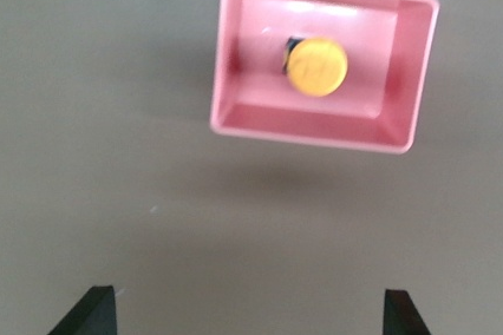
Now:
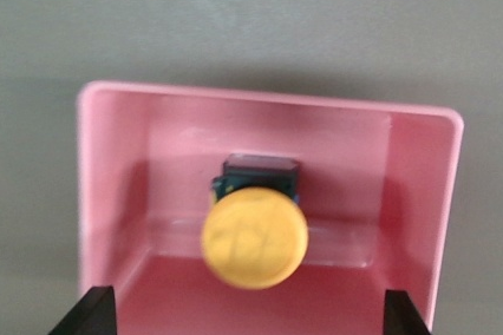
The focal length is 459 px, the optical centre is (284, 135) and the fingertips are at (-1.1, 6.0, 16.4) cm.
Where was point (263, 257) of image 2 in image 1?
[322, 76]
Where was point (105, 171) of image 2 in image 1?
[228, 32]
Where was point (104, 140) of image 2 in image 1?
[230, 11]
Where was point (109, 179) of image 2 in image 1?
[228, 38]
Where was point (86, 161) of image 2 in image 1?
[222, 21]
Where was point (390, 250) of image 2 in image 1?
[390, 103]
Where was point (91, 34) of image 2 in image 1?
out of view
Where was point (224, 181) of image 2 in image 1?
[294, 41]
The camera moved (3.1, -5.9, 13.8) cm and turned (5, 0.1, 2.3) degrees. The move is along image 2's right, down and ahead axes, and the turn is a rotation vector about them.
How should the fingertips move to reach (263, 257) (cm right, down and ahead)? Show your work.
Same point in image 1: (322, 76)
Lens distortion: small
Corrected for the turn = (322, 76) rotated by (-5, -0.1, -2.3) degrees = (319, 115)
Disparity in y = 115 - 257 = -142 px
Pixels from centre = 115 - 135 = -20 px
Depth = (focal length · move down - pixels from centre · move ahead) / disparity = (459 · (-5.9) - (-20) · 13.8) / (-142) = (-2708.1 - (-276)) / (-142) = -2432.1 / (-142) = 17.1 cm
Right of the camera = (x - centre x) · depth / focal length = (263 - 284) · 17.1 / 459 = -0.8 cm
Down from the camera = (y - centre y) · depth / focal length = (257 - 135) · 17.1 / 459 = 4.5 cm
Offset = (right, down, depth) - fingertips = (-0.8, 4.5, 17.1) - (-1.1, 6.0, 16.4) = (0.3, -1.5, 0.7) cm
Would the fingertips close on that exact spot? maybe
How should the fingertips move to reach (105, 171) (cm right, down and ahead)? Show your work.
Same point in image 1: (228, 32)
Lens distortion: small
Corrected for the turn = (228, 32) rotated by (-5, -0.1, -2.3) degrees = (225, 76)
Disparity in x = 225 - 105 = 120 px
Pixels from centre = 225 - 284 = -59 px
Depth = (focal length · move right - pixels from centre · move ahead) / disparity = (459 · 3.1 - (-59) · 13.8) / 120 = (1422.9 - (-814.2)) / 120 = 2237.1 / 120 = 18.6 cm
Right of the camera = (x - centre x) · depth / focal length = (105 - 284) · 18.6 / 459 = -7.3 cm
Down from the camera = (y - centre y) · depth / focal length = (171 - 135) · 18.6 / 459 = 1.5 cm
Offset = (right, down, depth) - fingertips = (-7.3, 1.5, 18.6) - (-1.1, 6.0, 16.4) = (-6.2, -4.5, 2.2) cm
Would the fingertips close on that exact spot? no
